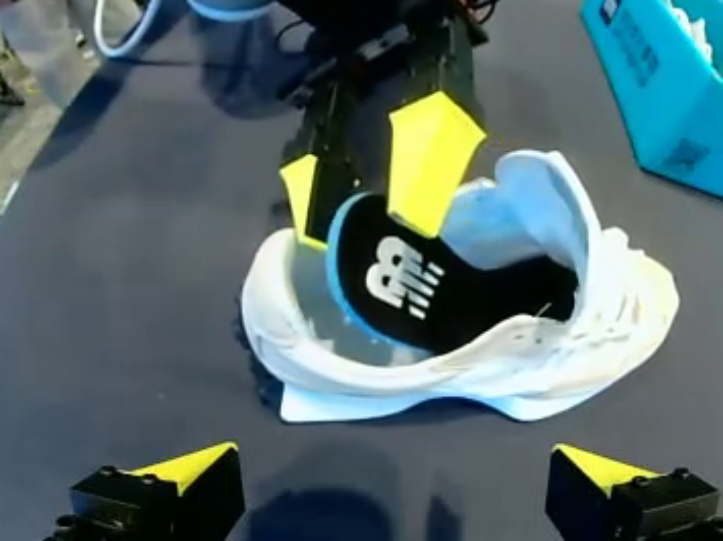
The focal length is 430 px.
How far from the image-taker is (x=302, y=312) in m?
0.181

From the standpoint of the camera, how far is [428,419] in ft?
0.839

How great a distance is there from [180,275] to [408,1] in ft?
0.788

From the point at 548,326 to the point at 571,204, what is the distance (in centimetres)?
5.4

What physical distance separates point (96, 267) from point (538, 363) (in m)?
0.323

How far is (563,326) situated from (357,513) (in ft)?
0.534

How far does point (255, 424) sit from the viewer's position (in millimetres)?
252

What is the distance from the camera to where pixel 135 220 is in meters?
0.320

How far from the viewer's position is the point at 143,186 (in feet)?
1.102

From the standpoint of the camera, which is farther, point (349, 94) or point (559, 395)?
point (559, 395)

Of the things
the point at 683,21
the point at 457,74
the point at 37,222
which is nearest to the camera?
the point at 457,74

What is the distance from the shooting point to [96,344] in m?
0.270

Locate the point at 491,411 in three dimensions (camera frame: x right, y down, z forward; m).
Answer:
(0.084, 0.092, 0.259)

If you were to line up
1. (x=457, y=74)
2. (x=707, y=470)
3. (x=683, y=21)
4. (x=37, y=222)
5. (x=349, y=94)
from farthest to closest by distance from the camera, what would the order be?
(x=683, y=21) → (x=37, y=222) → (x=707, y=470) → (x=349, y=94) → (x=457, y=74)

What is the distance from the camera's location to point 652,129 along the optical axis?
0.350 metres

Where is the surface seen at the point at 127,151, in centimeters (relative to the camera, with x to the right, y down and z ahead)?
(-22.5, -11.6, 35.6)

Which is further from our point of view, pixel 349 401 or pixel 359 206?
pixel 349 401

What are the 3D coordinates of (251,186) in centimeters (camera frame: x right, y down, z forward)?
(-8.9, -6.9, 33.6)

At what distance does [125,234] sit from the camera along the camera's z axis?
1.027 ft

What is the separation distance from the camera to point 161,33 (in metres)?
0.456

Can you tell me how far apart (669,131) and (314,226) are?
0.376 m

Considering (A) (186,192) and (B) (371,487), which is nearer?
(B) (371,487)

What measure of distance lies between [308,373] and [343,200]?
79 millimetres
